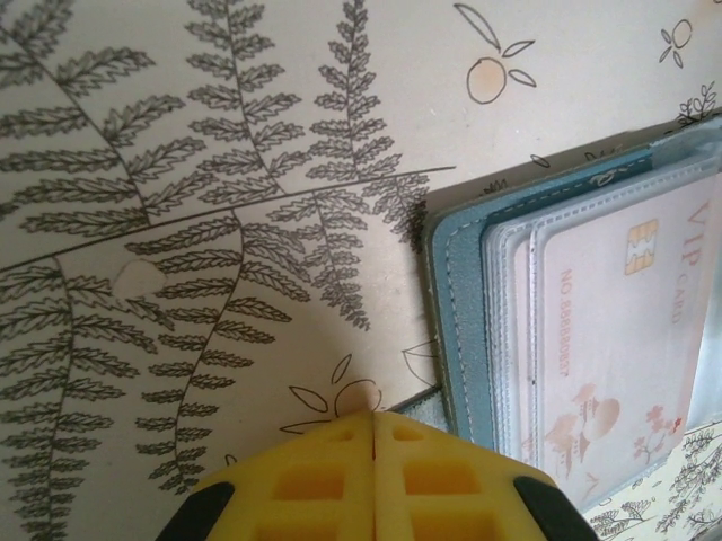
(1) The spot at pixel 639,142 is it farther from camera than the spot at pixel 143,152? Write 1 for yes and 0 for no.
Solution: 1
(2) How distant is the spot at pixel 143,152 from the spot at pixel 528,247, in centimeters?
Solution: A string stretched from the spot at pixel 528,247 to the spot at pixel 143,152 would measure 6.9 cm.
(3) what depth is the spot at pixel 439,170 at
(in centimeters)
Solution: The spot at pixel 439,170 is at a depth of 8.1 cm.
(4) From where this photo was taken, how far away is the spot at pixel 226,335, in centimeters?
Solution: From where the picture was taken, the spot at pixel 226,335 is about 7.5 cm away.
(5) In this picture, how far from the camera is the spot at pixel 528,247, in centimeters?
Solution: Seen from the camera, the spot at pixel 528,247 lies at a depth of 8.7 cm.
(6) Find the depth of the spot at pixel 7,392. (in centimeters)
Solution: The spot at pixel 7,392 is at a depth of 6.4 cm.
